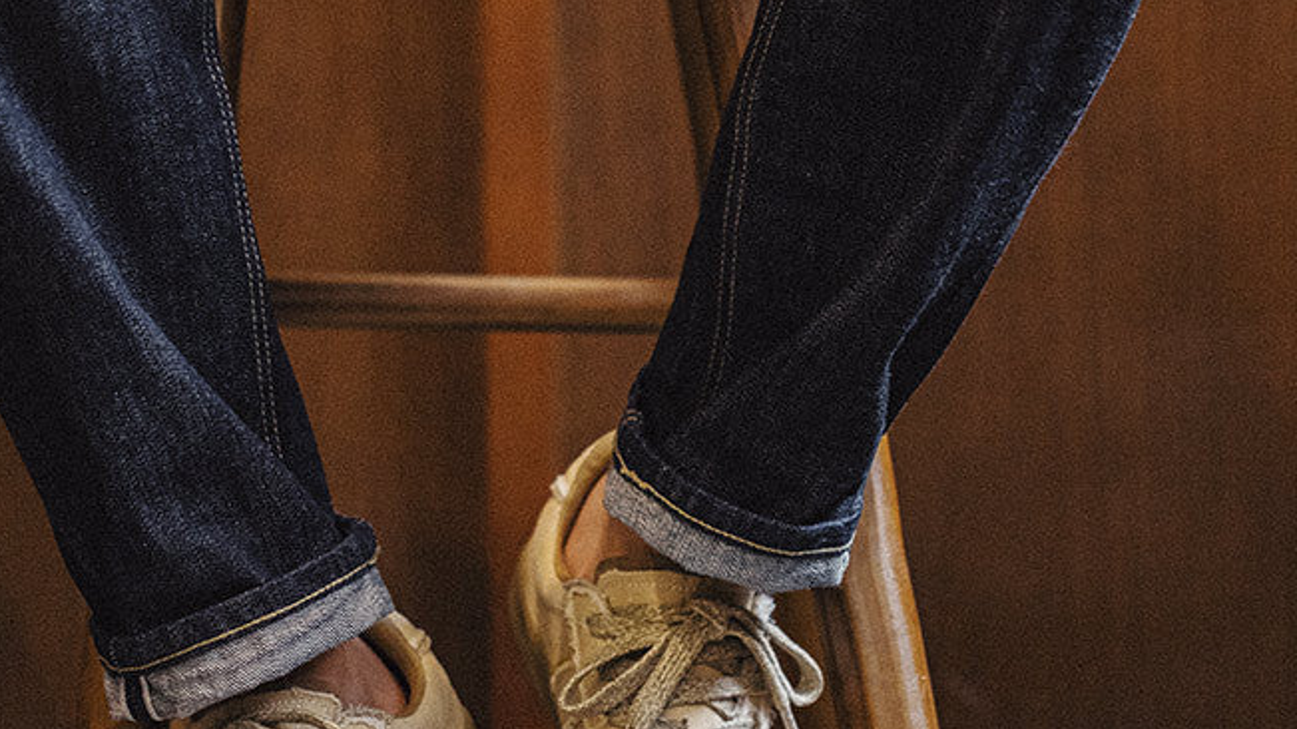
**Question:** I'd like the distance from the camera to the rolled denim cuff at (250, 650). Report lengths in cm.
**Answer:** 111.1

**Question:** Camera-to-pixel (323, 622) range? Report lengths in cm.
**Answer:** 113.2

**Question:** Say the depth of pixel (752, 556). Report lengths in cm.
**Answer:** 112.1

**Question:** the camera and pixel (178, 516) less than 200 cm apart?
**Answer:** yes

